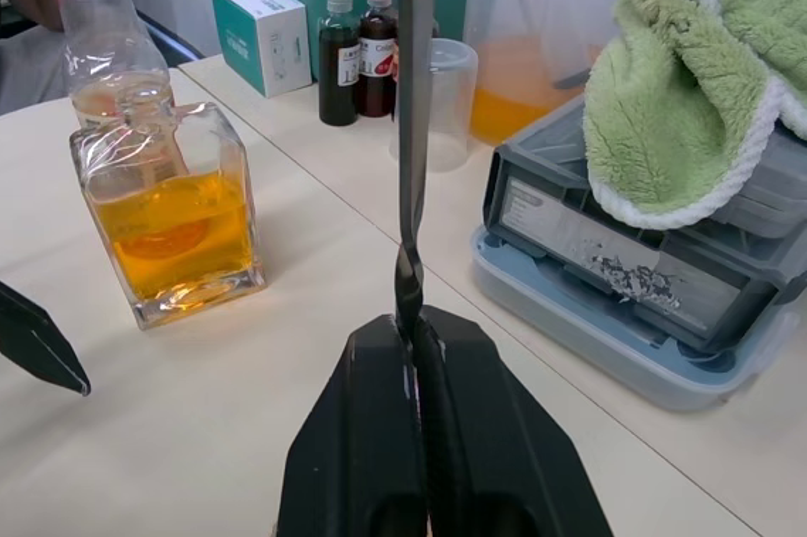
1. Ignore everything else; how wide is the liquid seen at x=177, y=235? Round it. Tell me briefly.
That'd be about 3 inches.
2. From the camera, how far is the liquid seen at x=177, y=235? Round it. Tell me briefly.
Depth: 13 inches.
